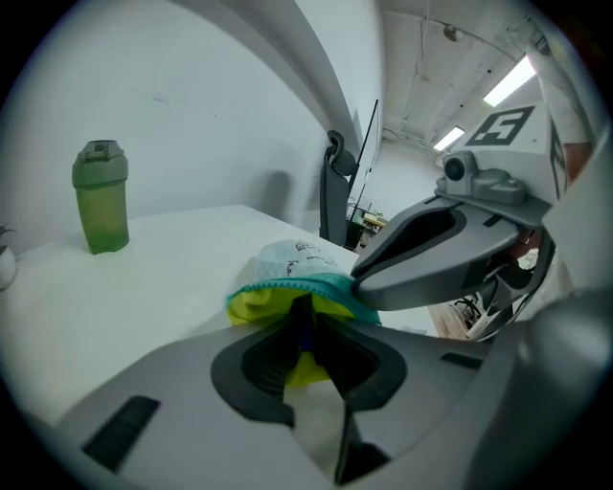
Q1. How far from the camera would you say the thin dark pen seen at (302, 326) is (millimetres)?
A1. 101 mm

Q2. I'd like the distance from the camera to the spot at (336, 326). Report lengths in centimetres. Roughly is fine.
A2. 7 cm

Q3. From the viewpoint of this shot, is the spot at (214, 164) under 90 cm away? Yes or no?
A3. yes

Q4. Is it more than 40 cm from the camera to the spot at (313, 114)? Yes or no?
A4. yes

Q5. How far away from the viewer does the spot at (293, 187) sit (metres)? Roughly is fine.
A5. 0.91 m

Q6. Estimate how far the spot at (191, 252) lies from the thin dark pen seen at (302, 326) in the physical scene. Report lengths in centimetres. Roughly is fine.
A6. 20 cm

